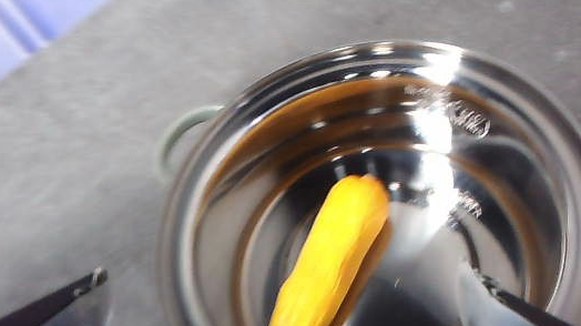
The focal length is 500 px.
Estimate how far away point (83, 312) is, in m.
0.112
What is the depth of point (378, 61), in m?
0.315
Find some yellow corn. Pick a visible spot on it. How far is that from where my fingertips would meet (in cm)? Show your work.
Where the fingertips would meet: pixel (287, 283), depth ≈ 13.4 cm
Yellow corn: pixel (325, 267), depth ≈ 30.6 cm
Ahead = object depth − fingertip depth = 30.6 − 13.4 = 17.2 cm
Right of the fingertips ≈ 2.3 cm
Down from the fingertips ≈ 2.4 cm
Total distance = √(ahead² + right² + down²) = √(17.2² + 2.3² + 2.4²) = 17.5 cm
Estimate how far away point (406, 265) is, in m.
0.356
